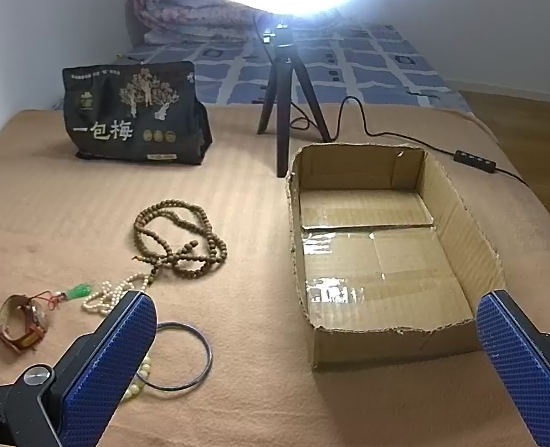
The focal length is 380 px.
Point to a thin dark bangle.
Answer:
[182,355]

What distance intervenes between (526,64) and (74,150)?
201.6 cm

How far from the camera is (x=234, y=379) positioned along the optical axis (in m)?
0.292

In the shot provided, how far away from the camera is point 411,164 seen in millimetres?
453

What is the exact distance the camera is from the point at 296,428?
25.7cm

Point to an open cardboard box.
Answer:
(473, 230)

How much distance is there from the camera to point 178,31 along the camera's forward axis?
114.9 centimetres

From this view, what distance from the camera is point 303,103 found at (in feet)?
2.439

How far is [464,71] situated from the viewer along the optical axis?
5.304 feet

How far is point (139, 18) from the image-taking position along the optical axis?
1111 millimetres

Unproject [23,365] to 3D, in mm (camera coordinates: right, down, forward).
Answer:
(-239, 140, 287)

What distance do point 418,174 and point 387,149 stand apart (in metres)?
0.055

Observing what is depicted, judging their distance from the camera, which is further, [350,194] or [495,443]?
[350,194]

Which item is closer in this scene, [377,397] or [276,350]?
[377,397]

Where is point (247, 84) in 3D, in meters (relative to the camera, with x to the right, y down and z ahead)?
(-0.067, -0.317, 0.839)

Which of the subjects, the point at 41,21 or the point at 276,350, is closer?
the point at 276,350

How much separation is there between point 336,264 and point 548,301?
23.6 centimetres

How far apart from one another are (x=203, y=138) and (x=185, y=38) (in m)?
0.816

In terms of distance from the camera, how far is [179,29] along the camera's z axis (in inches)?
45.10
